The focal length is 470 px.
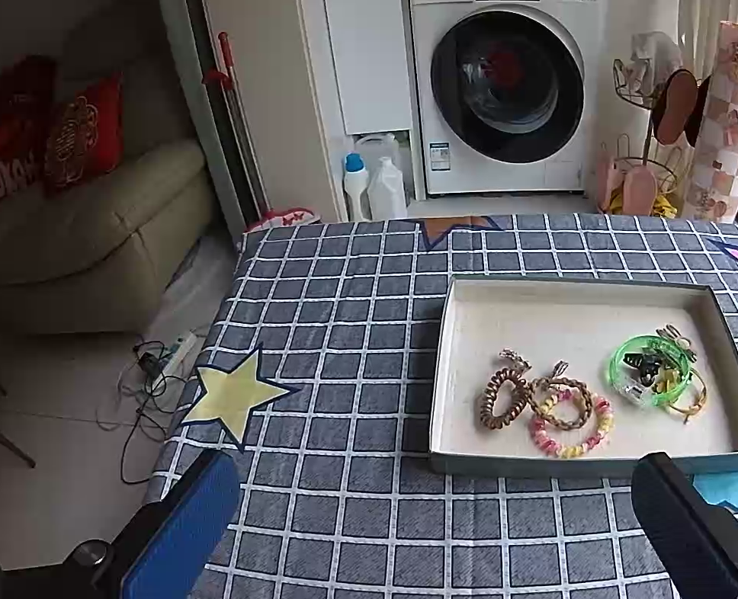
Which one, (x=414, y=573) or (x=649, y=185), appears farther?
(x=649, y=185)

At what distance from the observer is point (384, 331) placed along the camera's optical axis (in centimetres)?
49.6

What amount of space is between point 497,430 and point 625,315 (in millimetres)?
202

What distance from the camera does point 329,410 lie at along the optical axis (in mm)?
432

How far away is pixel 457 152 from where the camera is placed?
5.104ft

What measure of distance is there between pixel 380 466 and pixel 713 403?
31.6cm

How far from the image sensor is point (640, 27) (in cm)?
118.7

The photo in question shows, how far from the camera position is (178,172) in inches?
49.09

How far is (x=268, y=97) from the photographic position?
1.180 metres

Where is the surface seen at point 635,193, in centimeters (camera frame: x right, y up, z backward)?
(84.0, 35.3, -130.6)

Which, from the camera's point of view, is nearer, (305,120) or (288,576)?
(288,576)

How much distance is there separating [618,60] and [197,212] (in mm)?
1440

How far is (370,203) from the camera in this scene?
1547 millimetres

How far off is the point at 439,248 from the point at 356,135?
3.777 ft

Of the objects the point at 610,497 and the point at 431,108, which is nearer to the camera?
the point at 610,497

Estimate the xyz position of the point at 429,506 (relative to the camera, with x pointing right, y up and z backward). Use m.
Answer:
(0.045, -0.163, -0.344)

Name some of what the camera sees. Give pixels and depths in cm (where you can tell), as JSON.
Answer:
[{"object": "shallow grey tray", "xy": [589, 466], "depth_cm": 31.6}, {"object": "sofa", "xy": [85, 232], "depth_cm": 104.8}, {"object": "table", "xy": [351, 559], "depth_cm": 32.1}, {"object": "brown spiral bracelet", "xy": [500, 398]}, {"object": "braided brown bracelet", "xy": [562, 401]}, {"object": "green bangle", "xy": [649, 369]}]

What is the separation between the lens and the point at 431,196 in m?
1.713
